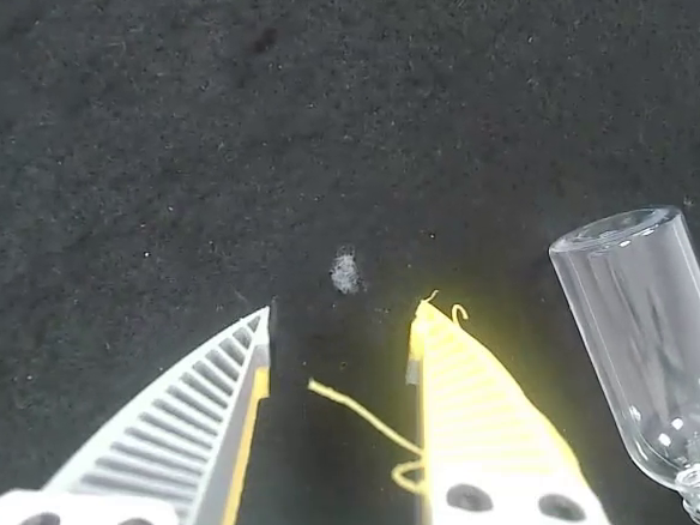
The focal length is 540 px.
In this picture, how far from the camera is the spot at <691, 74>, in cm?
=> 22.2
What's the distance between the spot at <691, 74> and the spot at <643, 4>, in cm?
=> 3.5
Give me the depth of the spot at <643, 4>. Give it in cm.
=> 21.6
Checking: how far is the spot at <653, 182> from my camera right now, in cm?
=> 21.4
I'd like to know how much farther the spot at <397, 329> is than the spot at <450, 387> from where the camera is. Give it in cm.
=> 7.4
